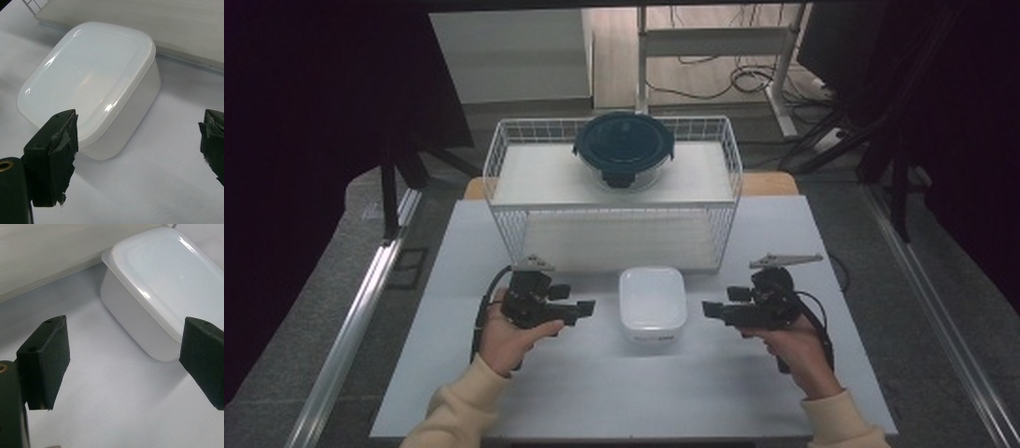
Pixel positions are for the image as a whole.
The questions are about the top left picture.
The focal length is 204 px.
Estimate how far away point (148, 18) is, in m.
0.267
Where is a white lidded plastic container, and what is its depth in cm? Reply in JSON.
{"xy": [89, 88], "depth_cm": 17.6}
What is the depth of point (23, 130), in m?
0.269
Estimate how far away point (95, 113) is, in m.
0.162
